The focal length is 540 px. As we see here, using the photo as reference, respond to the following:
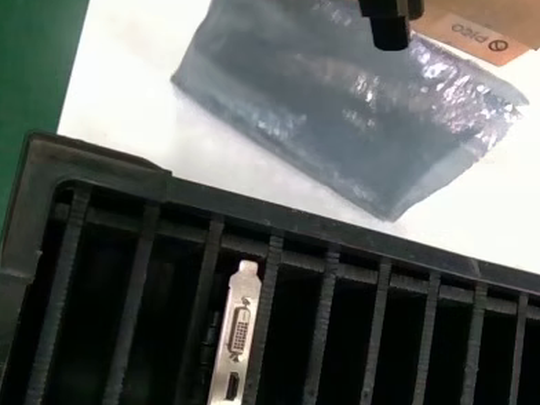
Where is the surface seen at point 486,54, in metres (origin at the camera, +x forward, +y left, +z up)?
(0.570, -0.225, 0.153)

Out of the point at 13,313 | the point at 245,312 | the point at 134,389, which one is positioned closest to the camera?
the point at 13,313

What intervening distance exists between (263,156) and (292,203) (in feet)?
0.159

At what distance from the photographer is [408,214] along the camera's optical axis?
52.1 cm

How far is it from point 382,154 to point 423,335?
18.4 cm

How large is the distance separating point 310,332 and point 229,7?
0.283 m

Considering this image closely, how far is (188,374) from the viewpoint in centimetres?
31.6

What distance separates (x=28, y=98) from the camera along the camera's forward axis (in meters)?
1.125

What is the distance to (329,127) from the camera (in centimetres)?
48.3

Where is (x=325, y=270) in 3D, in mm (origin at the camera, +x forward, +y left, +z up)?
(344, -36, -44)

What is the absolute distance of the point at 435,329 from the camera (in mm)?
396

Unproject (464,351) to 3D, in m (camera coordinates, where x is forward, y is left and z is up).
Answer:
(0.370, -0.138, -0.105)

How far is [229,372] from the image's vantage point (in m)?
0.305

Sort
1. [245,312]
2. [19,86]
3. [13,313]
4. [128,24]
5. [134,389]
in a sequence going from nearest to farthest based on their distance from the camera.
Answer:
[13,313] < [245,312] < [134,389] < [128,24] < [19,86]

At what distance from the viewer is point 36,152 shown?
286mm

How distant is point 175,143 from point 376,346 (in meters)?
0.235

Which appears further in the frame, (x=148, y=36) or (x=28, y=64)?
(x=28, y=64)

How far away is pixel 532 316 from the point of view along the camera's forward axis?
391mm

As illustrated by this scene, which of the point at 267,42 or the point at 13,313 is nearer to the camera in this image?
the point at 13,313

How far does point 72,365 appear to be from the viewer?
1.238 feet

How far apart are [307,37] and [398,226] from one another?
19.1cm

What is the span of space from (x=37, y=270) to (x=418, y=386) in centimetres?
25.1

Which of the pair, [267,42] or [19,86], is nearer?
[267,42]
